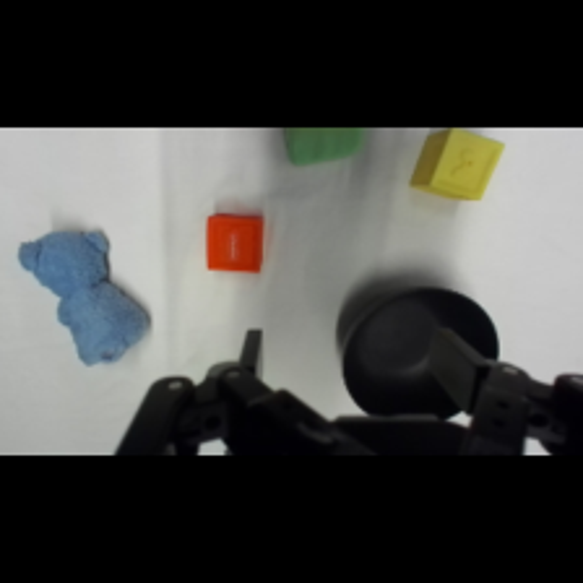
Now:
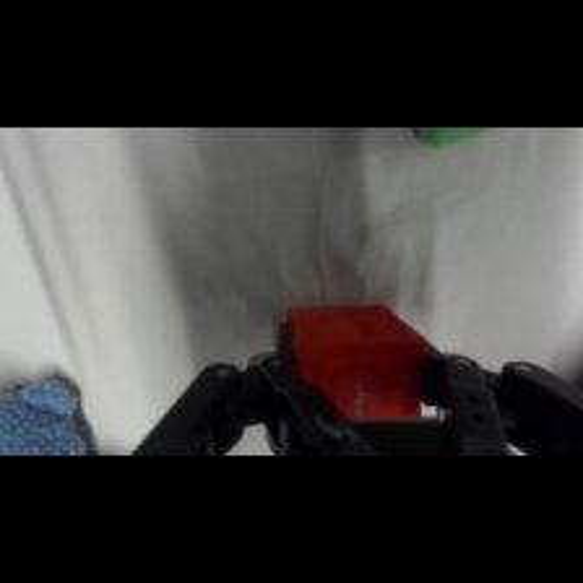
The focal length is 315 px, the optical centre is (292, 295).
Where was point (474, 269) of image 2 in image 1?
[312, 229]
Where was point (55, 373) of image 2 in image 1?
[100, 231]
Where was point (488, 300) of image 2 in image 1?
[317, 246]
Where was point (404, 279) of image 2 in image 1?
[277, 225]
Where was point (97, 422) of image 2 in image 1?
[114, 262]
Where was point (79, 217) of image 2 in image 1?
[130, 159]
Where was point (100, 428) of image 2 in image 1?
[114, 266]
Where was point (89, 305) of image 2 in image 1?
[125, 201]
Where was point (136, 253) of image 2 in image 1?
[152, 182]
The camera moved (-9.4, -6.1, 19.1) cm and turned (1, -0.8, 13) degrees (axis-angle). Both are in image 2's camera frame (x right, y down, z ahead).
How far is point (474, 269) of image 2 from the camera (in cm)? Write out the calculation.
Match in image 1: (312, 229)
Lens distortion: small
With the camera's turn undone = (312, 229) rotated by (-1, 0.8, -13) degrees = (302, 231)
Disparity in x = 302 - 474 = -172 px
Pixels from centre = 302 - 292 = 10 px
Depth = (focal length * move right - pixels from centre * move ahead) / disparity = (315 * (-9.4) - 10 * 19.1) / (-172) = (-2961 - 191) / (-172) = -3152 / (-172) = 18.3 cm
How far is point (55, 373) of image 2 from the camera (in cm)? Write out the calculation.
Match in image 1: (100, 231)
Lens distortion: small
With the camera's turn undone = (100, 231) rotated by (-1, 0.8, -13) degrees = (98, 281)
Disparity in y = 281 - 373 = -92 px
Pixels from centre = 281 - 295 = -14 px
Depth = (focal length * move down - pixels from centre * move ahead) / disparity = (315 * (-6.1) - (-14) * 19.1) / (-92) = (-1921.5 - (-267.4)) / (-92) = -1654.1 / (-92) = 18.0 cm
